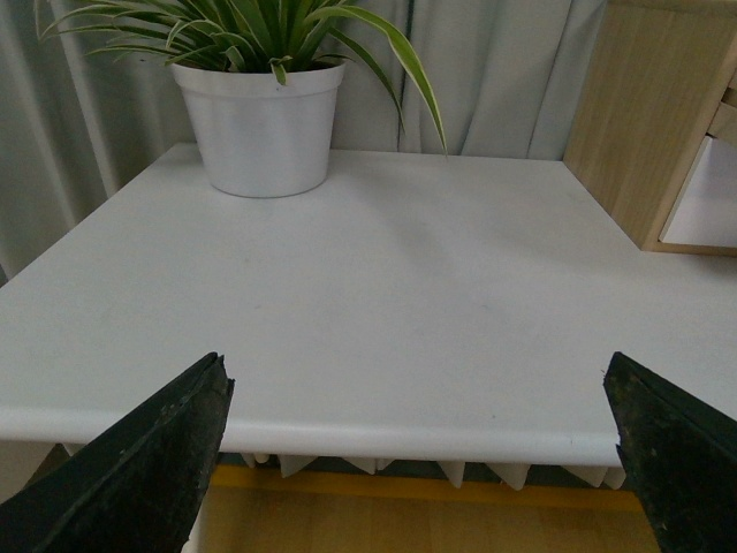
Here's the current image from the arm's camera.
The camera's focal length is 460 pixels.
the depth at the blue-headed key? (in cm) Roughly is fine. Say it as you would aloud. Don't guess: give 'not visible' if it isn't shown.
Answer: not visible
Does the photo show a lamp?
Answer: no
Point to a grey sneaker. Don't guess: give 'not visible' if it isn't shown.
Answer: not visible
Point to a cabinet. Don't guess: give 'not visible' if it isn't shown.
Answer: (645,127)
